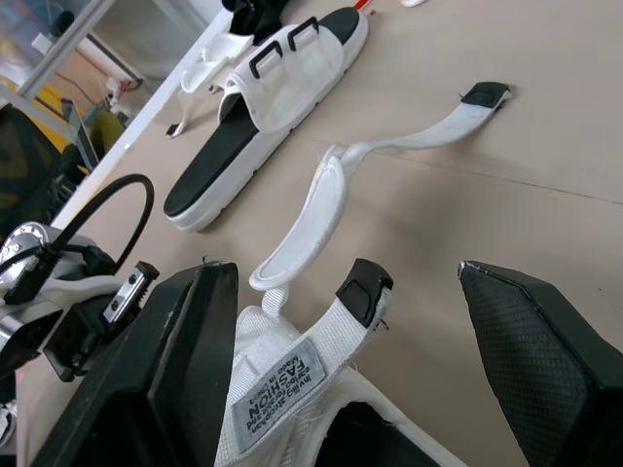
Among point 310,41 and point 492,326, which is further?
point 310,41

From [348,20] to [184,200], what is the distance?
22.3 cm

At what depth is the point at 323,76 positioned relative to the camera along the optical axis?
0.34 meters

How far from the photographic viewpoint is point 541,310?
0.220 ft

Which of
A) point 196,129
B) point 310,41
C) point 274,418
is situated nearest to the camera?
point 274,418

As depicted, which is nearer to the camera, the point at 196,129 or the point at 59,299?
the point at 59,299

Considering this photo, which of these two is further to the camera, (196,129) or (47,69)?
(47,69)

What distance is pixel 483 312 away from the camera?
8.9 cm

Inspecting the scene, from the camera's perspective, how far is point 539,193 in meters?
0.18

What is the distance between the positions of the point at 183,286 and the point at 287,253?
11.0 cm

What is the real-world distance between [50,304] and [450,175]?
0.788ft

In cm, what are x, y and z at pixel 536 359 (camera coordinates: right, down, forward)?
(4.1, 2.3, 6.7)

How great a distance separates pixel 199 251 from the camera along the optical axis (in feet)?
1.12

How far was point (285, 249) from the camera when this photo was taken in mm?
185

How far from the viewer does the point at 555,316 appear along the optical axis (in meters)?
0.07

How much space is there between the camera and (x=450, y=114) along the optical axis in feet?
0.79

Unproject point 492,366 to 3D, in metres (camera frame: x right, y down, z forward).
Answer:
(0.041, 0.030, 0.085)

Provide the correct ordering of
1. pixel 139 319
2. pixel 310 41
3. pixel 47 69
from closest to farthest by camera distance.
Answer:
pixel 139 319
pixel 310 41
pixel 47 69

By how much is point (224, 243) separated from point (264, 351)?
0.598 ft

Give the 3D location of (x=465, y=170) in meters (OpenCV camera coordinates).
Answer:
(0.088, -0.036, 0.215)

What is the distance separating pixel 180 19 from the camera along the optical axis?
41.03 inches
